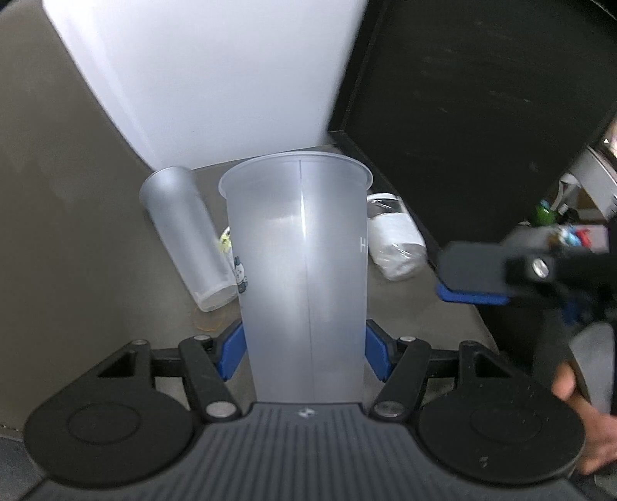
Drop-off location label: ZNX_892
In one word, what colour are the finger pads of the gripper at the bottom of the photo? Blue
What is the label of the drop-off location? The drop-off location label is ZNX_892.
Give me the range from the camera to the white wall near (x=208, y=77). 360 millimeters
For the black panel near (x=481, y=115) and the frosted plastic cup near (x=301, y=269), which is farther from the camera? the black panel
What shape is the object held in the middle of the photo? It is a tall, round shape that narrows towards the bottom.
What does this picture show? A robot-style gripper holds a translucent cup, with other pale containers lying behind it and part of a hand at the right edge.
